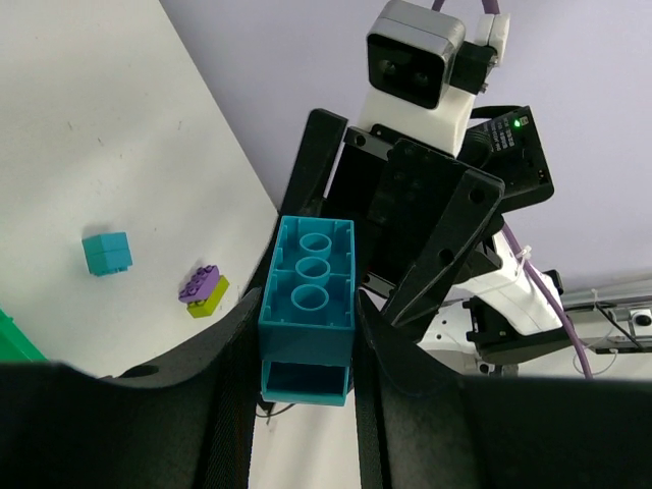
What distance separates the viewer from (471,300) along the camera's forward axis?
549 mm

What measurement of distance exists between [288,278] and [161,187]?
18.36 inches

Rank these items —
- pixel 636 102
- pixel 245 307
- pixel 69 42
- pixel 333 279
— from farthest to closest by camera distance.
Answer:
pixel 636 102 > pixel 69 42 > pixel 333 279 > pixel 245 307

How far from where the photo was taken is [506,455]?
0.031 metres

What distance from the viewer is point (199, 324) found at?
560 mm

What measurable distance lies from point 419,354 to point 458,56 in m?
0.154

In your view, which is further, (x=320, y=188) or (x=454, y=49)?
(x=320, y=188)

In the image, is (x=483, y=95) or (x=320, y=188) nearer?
(x=320, y=188)

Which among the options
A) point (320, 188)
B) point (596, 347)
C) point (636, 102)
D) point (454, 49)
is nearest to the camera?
point (454, 49)

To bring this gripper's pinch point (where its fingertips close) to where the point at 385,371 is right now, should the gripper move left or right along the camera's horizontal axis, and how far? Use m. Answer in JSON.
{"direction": "right", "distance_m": 0.017}

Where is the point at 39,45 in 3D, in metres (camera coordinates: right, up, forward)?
(-0.311, 0.219, 0.429)

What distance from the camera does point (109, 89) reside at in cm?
50.0

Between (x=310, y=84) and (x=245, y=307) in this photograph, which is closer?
(x=245, y=307)

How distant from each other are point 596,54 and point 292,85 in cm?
45.5

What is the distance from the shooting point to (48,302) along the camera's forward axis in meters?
0.387

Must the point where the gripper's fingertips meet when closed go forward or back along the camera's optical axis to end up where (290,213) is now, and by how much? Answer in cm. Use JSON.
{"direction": "forward", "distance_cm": 6.3}

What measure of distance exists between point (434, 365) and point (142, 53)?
63.3cm

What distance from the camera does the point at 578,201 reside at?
2.294ft

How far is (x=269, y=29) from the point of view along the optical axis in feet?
2.081

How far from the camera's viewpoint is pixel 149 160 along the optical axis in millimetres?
538

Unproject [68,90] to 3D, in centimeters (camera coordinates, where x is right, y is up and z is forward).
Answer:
(-29.2, 17.9, 45.0)

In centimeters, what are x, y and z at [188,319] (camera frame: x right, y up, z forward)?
(-18.6, -9.9, 54.4)

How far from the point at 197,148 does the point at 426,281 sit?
0.534 meters

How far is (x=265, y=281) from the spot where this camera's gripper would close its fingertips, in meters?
0.054

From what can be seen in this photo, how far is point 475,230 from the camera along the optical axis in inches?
7.55

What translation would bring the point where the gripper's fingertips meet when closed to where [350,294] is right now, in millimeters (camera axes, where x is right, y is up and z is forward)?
(15, 1, -11)

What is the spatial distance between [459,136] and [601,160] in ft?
1.890
